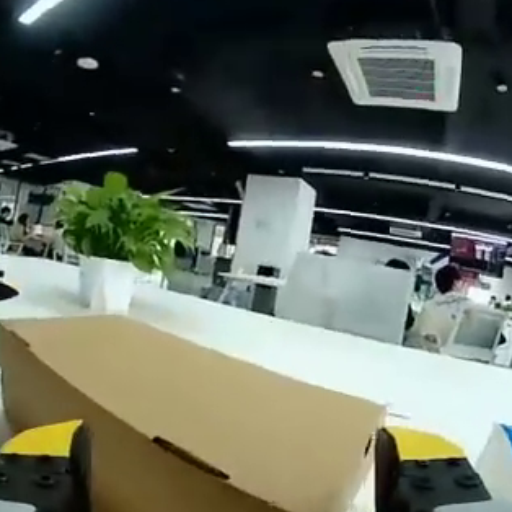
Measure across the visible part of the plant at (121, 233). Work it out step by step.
Real size: about 16.8 cm
Endpoints: (115, 258), (133, 190)
Apparent size = sqrt((133 - 115)^2 + (258 - 190)^2) = 70 px
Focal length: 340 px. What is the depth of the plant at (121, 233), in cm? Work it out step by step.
Depth = focal length * real size / apparent size = 340 * 16.8 / 70 = 81.6 cm
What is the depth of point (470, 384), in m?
0.588
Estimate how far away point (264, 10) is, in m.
1.917
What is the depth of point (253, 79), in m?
2.908
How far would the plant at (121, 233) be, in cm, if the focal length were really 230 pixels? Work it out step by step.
Depth = focal length * real size / apparent size = 230 * 16.8 / 70 = 55.2 cm
